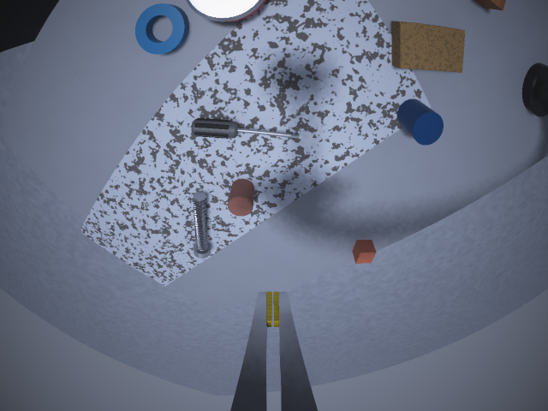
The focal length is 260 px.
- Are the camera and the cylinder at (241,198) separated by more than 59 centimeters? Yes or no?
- No
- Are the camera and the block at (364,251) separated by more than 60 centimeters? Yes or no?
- No
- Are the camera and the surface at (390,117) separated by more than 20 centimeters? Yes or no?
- Yes
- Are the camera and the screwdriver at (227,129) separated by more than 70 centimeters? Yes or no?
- No
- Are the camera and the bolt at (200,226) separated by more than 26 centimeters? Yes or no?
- Yes
